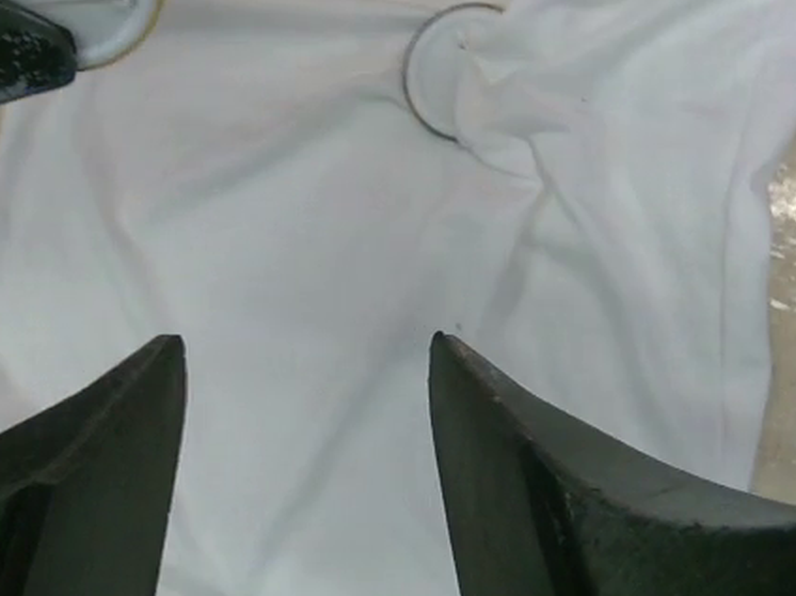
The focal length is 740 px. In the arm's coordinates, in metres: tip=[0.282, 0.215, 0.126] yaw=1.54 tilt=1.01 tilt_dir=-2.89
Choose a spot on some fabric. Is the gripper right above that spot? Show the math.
Fabric: pixel (239, 190)
Spot straight below the gripper: (434, 338)
Offset right in the image ~ -0.072 m
Offset up in the image ~ 0.054 m
Image right, in the arm's axes = (cos(yaw), sin(yaw)) = (cos(1.54), sin(1.54)) = (0.031, 1.000)
Image up, in the arm's axes = (-sin(yaw), cos(yaw)) = (-1.000, 0.031)
Move = offset right * image right + offset up * image up = -0.072 * (0.031, 1.000) + 0.054 * (-1.000, 0.031) = (-0.056, -0.070) m
Goal = tip + move = (0.282, 0.215) + (-0.056, -0.070) = (0.226, 0.145) m
Distance to move = sqrt((-0.056)**2 + (-0.070)**2) = 0.090 m
Lined up (within 0.02 m)? 0.090 >= 0.02, so no
